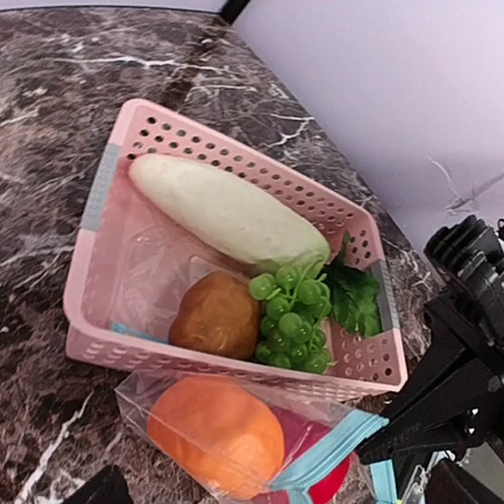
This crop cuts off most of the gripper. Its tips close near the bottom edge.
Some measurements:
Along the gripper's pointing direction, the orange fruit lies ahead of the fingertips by 7.5 cm.
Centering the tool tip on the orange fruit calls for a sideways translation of 2.6 cm to the left.
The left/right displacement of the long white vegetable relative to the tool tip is 3.6 cm to the left.
